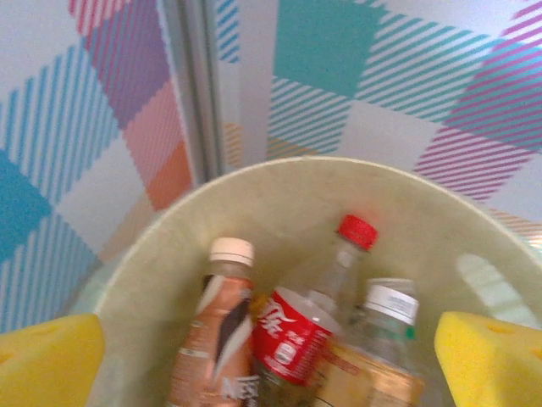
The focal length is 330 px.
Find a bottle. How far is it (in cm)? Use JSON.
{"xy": [307, 309], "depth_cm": 23.9}
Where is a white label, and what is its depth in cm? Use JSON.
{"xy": [384, 300], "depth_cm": 21.4}
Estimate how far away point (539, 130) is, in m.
0.286
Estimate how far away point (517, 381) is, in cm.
6.6
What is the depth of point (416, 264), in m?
0.260
